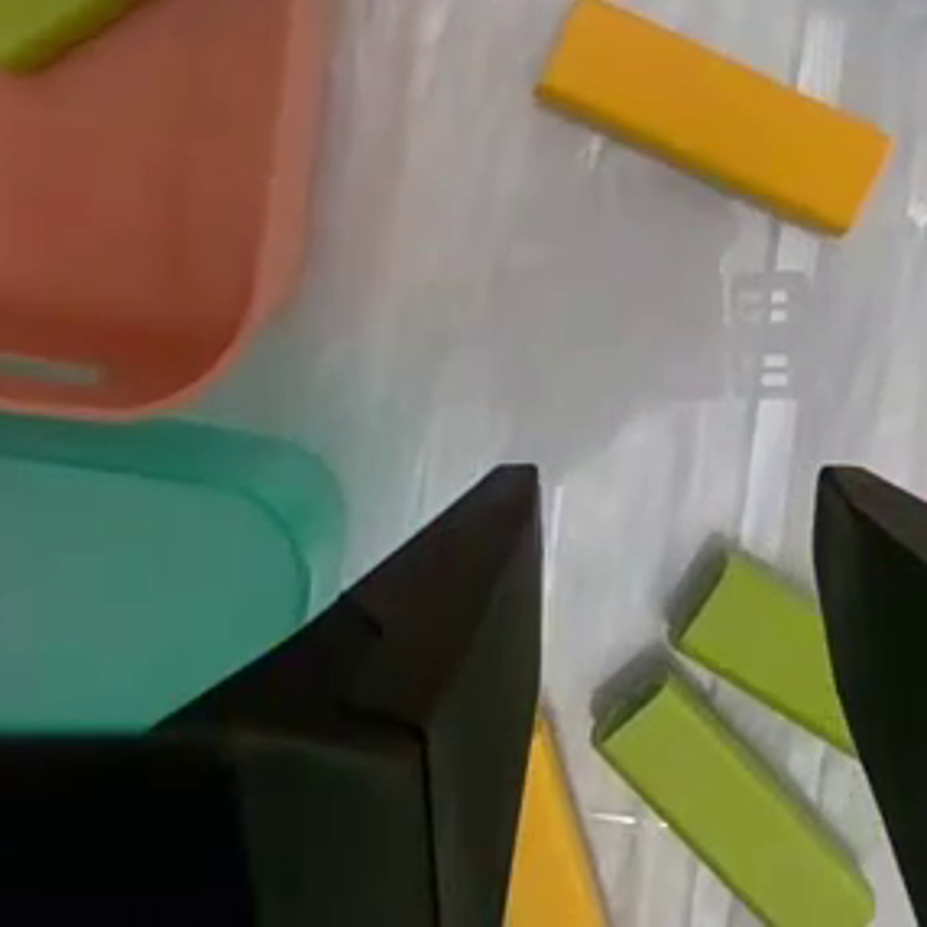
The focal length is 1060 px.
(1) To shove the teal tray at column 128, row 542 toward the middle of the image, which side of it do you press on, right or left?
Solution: left
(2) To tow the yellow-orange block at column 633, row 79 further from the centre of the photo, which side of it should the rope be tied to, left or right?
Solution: right
